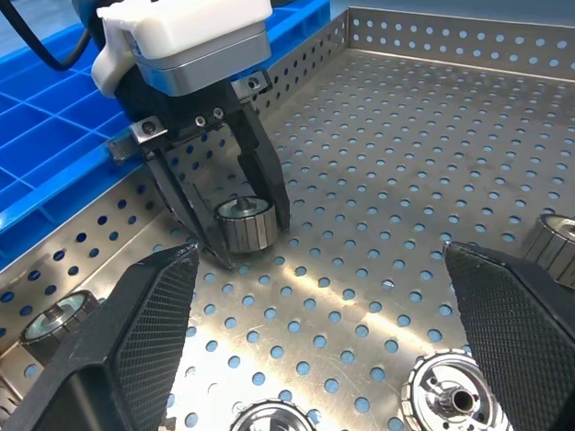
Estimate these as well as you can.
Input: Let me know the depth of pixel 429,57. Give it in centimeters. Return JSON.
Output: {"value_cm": 39.6}
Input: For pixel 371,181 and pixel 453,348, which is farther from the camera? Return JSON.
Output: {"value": "pixel 371,181"}
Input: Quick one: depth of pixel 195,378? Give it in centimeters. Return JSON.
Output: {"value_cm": 19.2}
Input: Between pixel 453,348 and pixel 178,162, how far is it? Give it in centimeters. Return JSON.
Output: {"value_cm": 21.3}
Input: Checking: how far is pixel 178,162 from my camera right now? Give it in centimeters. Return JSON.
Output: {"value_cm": 26.9}
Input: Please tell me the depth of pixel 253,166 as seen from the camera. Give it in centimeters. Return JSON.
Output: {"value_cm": 23.2}
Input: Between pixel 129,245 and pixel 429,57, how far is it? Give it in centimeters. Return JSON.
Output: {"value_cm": 35.6}
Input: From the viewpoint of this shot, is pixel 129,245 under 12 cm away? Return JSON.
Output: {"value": false}
